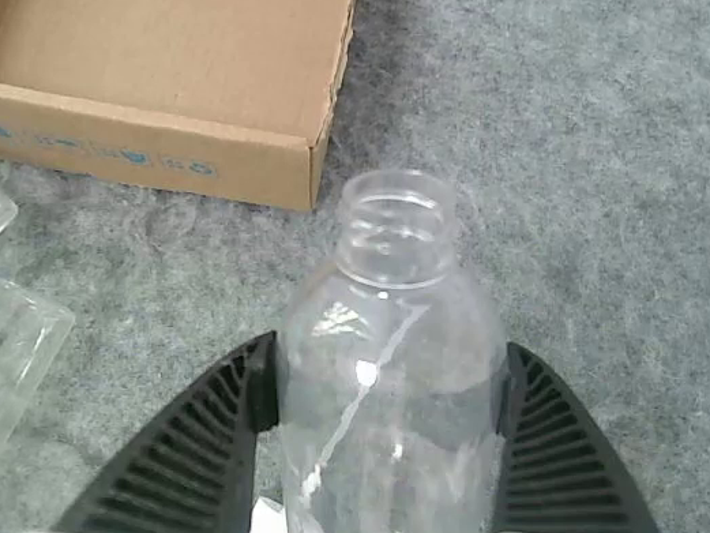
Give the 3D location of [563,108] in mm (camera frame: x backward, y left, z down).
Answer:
(-262, -90, -68)

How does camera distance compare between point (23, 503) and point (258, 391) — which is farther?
point (23, 503)

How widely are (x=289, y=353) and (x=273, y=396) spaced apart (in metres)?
0.011

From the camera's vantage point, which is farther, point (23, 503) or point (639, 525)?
point (23, 503)

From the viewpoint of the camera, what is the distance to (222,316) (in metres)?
0.230

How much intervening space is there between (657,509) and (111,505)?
0.194m

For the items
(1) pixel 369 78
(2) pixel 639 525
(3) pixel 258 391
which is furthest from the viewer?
(1) pixel 369 78

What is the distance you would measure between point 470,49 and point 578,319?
0.415 feet

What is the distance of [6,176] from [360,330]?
0.627 feet

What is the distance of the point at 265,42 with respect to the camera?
26.5cm

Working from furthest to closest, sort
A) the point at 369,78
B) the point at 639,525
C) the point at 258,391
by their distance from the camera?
the point at 369,78
the point at 258,391
the point at 639,525

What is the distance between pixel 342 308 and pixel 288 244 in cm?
11.8

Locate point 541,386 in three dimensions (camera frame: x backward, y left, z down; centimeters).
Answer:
(-11.6, -3.6, 2.3)

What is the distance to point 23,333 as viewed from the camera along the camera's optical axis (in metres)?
0.226

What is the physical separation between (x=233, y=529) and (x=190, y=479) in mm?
10

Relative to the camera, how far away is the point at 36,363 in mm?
223

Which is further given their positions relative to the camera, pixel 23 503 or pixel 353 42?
pixel 353 42

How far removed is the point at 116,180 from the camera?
0.243 m

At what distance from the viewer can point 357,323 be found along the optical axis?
12.3 centimetres

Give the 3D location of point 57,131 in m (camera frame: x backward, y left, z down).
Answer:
(-0.206, 0.098, -0.045)

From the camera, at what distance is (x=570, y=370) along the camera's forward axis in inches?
8.91

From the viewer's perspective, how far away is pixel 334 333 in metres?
0.123

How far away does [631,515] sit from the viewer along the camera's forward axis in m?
0.084
